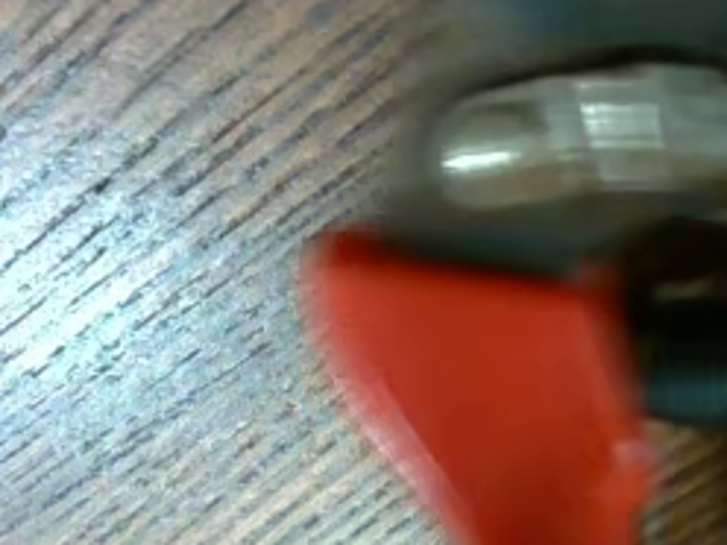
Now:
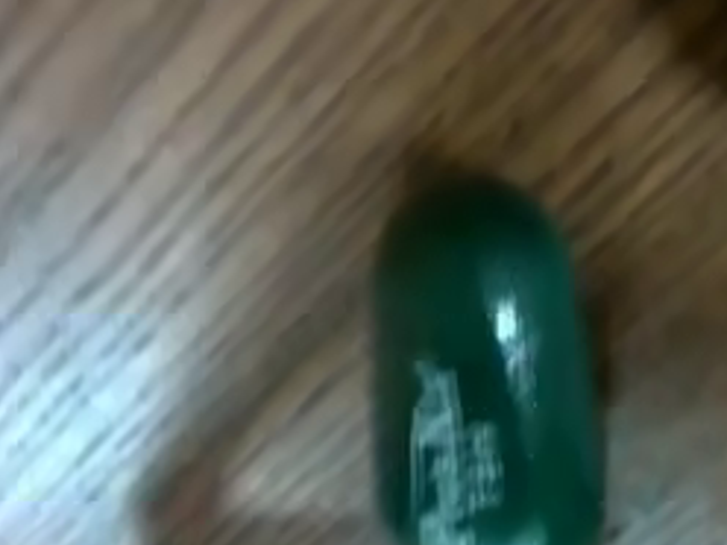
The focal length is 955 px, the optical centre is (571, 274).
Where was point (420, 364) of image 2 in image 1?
out of view
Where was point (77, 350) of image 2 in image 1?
out of view
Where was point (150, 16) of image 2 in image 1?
out of view
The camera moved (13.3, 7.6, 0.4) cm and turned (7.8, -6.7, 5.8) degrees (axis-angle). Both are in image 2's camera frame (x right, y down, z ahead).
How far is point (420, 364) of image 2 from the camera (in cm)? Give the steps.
Match in image 1: out of view, so can't triangulate
Depth ≈ 7.3 cm
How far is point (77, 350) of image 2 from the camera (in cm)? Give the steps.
Match in image 1: out of view, so can't triangulate
Depth ≈ 9.4 cm
